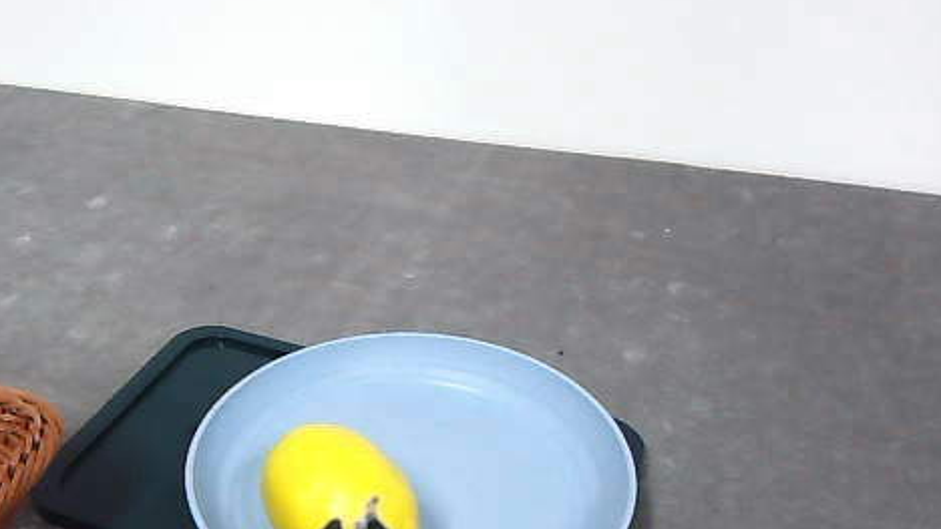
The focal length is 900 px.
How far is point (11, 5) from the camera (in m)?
0.863
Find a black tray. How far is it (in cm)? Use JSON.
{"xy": [111, 485], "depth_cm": 43.7}
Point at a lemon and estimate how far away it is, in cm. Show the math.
Position in the image: (326, 471)
Edges: (262, 490), (406, 482)
Span in pixels = √((406 - 262)² + (490 - 482)²) = 144 px
Physical span ≈ 5.9 cm
Distance = focal length × physical span / span in pixels = 900 × 5.9 / 144 = 36.9 cm
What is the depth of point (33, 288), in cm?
59.8
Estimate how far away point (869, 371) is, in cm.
50.5
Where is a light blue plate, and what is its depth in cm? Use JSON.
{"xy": [513, 461], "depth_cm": 43.3}
